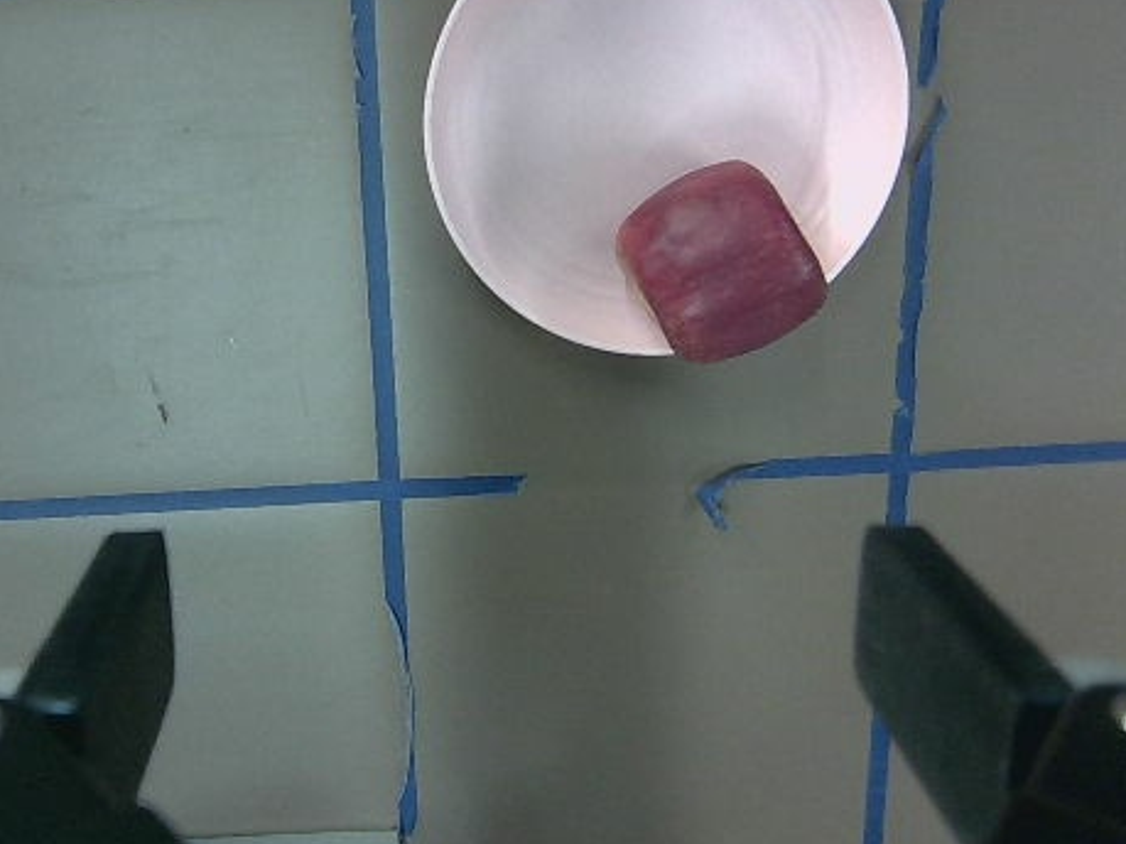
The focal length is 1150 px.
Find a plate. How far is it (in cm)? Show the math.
Position in the image: (673, 20)
Endpoints: (437, 205), (886, 2)
Span in the image = sqrt((886 - 437)^2 + (205 - 2)^2) = 493 px
True span: about 19.5 cm
Depth = focal length * true span / span in the image = 1150 * 19.5 / 493 = 45.5 cm
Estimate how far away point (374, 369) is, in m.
0.519
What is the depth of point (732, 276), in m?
0.431
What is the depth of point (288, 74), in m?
0.483
